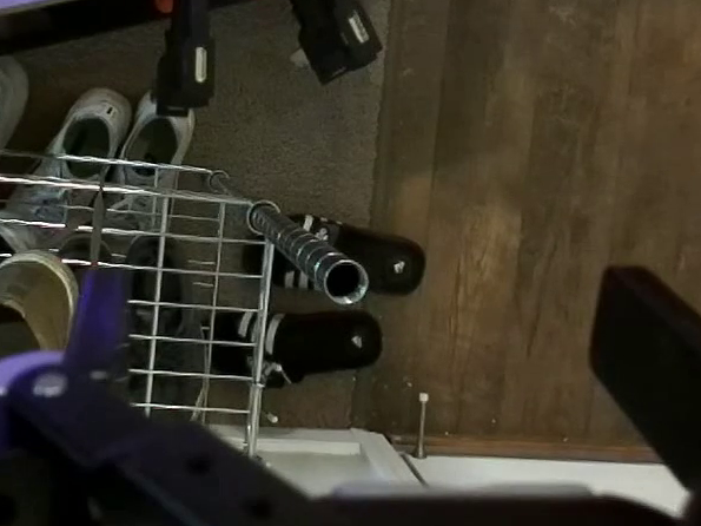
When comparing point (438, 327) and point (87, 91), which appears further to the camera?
point (438, 327)

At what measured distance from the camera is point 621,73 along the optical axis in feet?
4.75

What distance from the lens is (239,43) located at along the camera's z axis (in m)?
1.29

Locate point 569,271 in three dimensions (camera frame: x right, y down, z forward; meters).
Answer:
(0.350, 0.013, 1.501)

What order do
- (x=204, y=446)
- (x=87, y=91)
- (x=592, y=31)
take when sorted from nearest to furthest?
(x=204, y=446) → (x=87, y=91) → (x=592, y=31)

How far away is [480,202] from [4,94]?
76.3cm

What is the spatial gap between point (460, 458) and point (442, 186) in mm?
451

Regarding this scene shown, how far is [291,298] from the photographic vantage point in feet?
4.67

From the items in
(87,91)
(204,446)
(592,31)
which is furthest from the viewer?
(592,31)

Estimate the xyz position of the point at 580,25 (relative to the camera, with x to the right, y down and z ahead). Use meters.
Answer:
(0.351, -0.372, 1.415)

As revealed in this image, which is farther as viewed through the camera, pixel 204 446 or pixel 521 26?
pixel 521 26

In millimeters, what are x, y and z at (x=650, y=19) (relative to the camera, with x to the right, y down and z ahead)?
(462, -384, 1440)

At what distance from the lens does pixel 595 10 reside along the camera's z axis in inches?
55.78

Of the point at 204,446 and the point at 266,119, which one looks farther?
the point at 266,119

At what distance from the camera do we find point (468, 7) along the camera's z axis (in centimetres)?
136.8

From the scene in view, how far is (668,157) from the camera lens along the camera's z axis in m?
1.49

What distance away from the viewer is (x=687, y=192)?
1.51 m

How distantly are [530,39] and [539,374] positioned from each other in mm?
550

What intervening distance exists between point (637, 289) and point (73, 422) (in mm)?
98

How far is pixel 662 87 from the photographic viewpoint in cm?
146.8

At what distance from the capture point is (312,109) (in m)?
1.34

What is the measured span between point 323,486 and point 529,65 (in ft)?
2.37

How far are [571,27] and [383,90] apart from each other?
311mm
